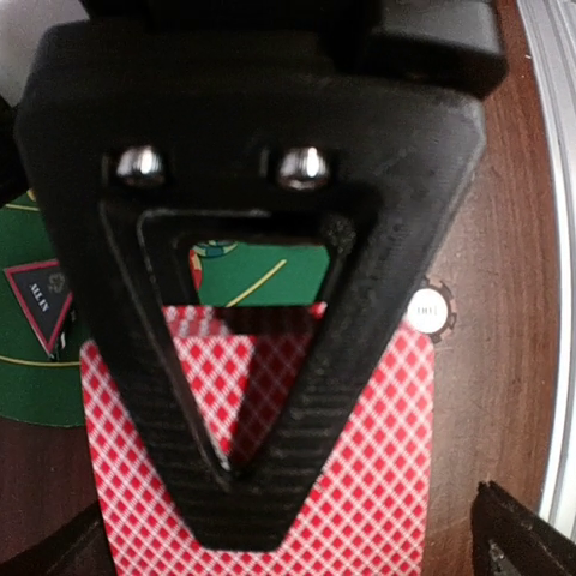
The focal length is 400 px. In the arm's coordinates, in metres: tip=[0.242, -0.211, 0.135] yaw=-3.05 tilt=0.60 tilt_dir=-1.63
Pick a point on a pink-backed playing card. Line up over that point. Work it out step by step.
Pink-backed playing card: at (360, 525)
Going straight down, the gripper lands at: (309, 509)
Offset right in the picture ≈ 0.007 m
Offset up in the picture ≈ 0.007 m, ignoring height (the point only appears below the landing spot because of the viewpoint)
Picture right, in the arm's axes = (cos(yaw), sin(yaw)) = (cos(-3.05), sin(-3.05)) = (-0.996, -0.091)
Picture up, in the arm's axes = (-sin(yaw), cos(yaw)) = (0.091, -0.996)
Move = offset right * picture right + offset up * picture up = 0.007 * (-0.996, -0.091) + 0.007 * (0.091, -0.996) = (-0.006, -0.008) m
New position = tip + move = (0.242, -0.211) + (-0.006, -0.008) = (0.236, -0.219) m
Length of the move = sqrt((-0.006)^2 + (-0.008)^2) = 0.010 m
Lined up before moving (within 0.02 m)? 0.010 < 0.02, so yes
